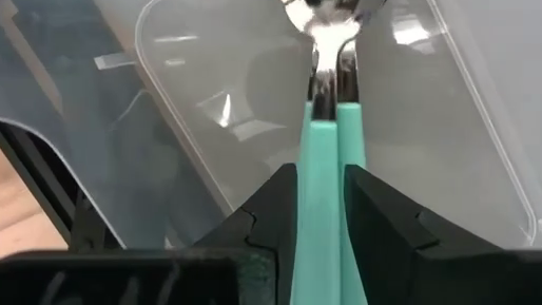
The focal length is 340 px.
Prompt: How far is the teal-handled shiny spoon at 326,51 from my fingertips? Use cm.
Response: Roughly 4.0 cm.

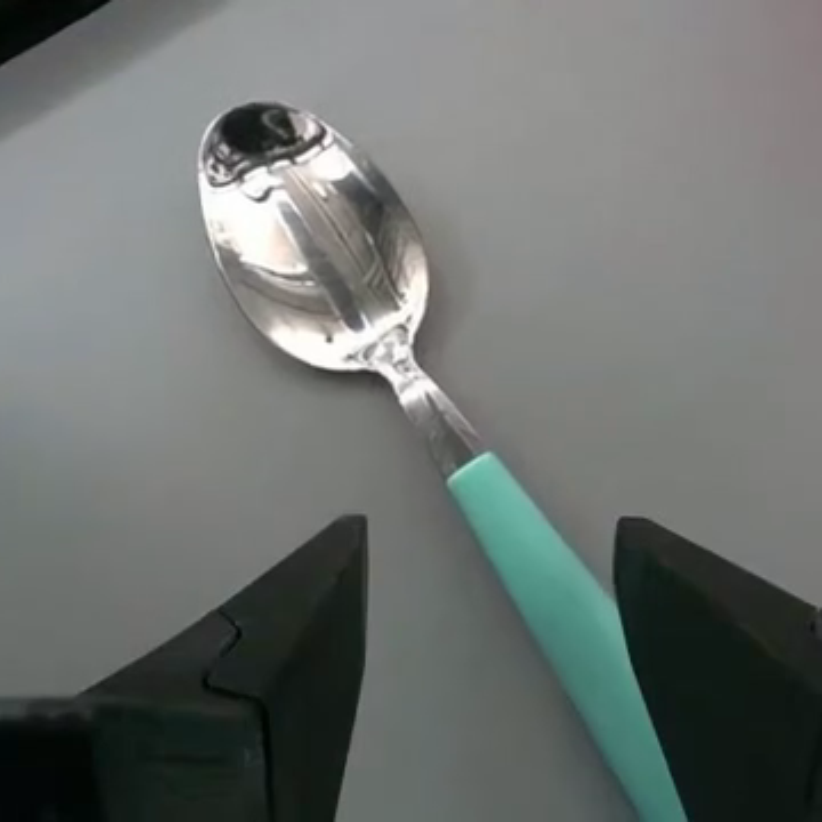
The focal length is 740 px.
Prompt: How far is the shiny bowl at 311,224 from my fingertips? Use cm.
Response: Roughly 7.2 cm.

